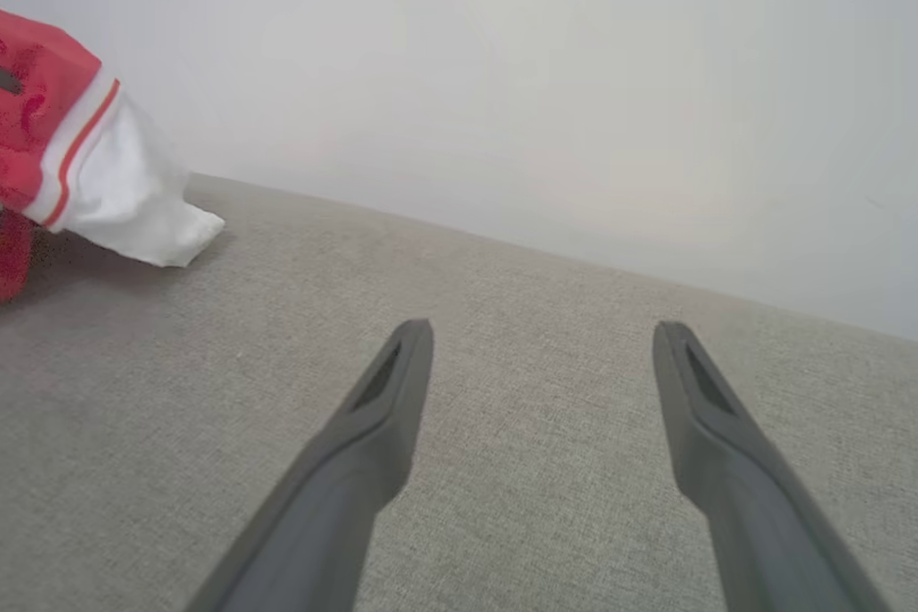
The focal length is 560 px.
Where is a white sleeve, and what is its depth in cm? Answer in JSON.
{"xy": [131, 215], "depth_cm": 30.5}
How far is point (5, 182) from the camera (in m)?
0.254
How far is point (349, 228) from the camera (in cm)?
40.2
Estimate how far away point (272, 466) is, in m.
0.221
